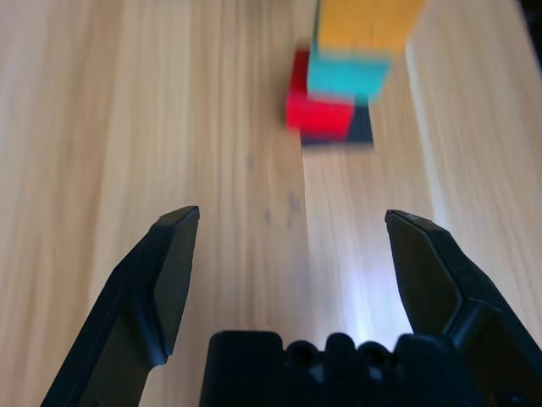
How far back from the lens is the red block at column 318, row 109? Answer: 8.2 inches.
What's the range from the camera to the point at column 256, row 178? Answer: 8.6 inches.
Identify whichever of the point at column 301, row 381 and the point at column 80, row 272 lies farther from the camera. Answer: The point at column 80, row 272.
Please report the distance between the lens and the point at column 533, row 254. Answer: 7.6 inches.
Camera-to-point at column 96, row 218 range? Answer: 8.5 inches.
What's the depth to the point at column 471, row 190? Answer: 8.2 inches.
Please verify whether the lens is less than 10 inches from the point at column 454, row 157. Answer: Yes.
